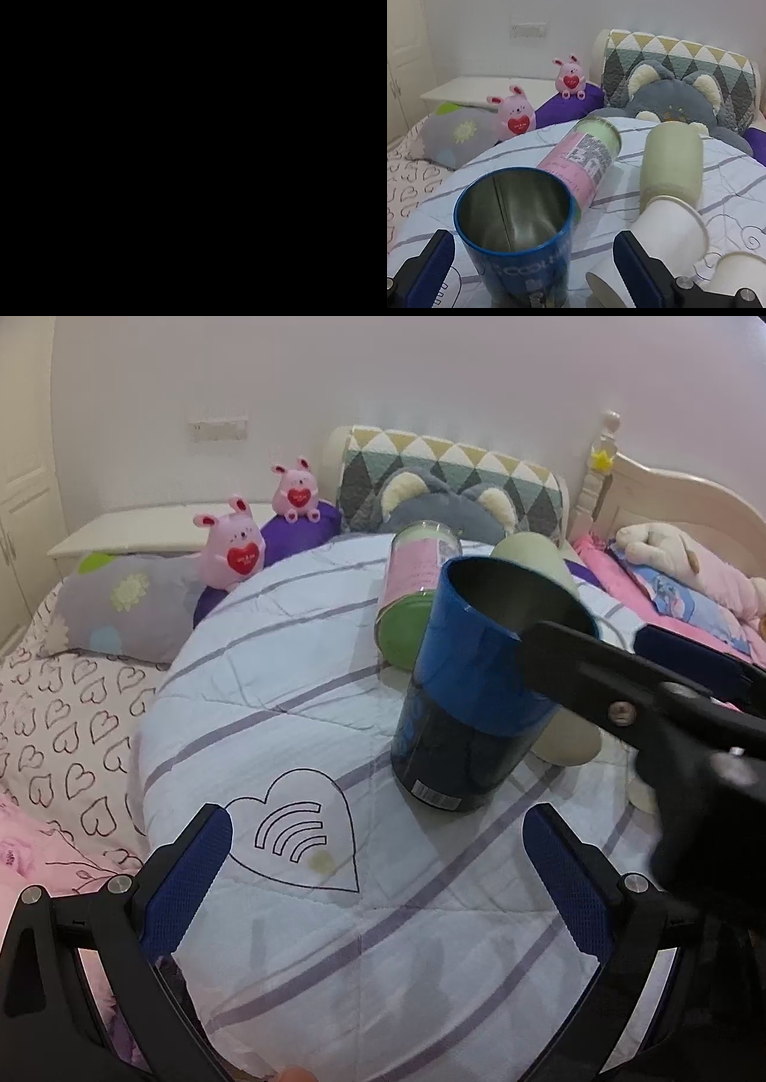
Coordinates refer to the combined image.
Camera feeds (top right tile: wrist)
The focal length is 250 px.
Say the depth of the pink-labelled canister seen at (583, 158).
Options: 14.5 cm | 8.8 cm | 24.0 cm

24.0 cm

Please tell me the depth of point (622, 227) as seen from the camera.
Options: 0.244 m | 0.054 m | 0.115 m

0.244 m

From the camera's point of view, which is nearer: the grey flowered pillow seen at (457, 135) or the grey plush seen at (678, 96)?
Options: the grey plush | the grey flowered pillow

the grey plush

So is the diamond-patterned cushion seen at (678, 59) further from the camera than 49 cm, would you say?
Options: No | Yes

Yes

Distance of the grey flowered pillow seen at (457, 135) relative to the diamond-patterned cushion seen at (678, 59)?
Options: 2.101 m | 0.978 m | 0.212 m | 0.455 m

0.978 m

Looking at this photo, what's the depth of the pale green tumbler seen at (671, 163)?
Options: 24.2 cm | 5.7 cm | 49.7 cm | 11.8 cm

24.2 cm

